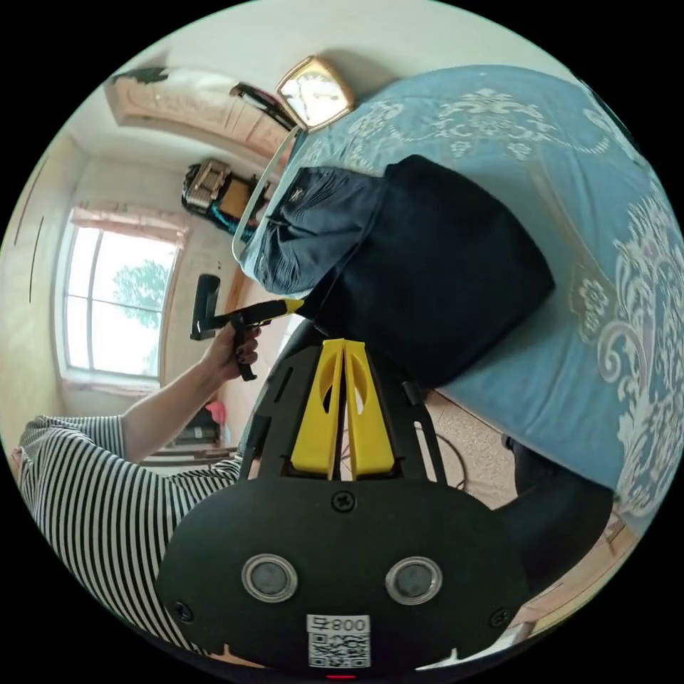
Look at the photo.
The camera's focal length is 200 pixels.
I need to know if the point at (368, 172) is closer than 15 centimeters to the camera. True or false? False
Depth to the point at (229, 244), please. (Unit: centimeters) 222.3 centimeters
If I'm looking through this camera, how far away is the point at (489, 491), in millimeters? 468 millimeters
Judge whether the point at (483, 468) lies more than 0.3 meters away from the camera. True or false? True
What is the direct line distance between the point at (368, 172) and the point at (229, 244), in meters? 2.667 meters
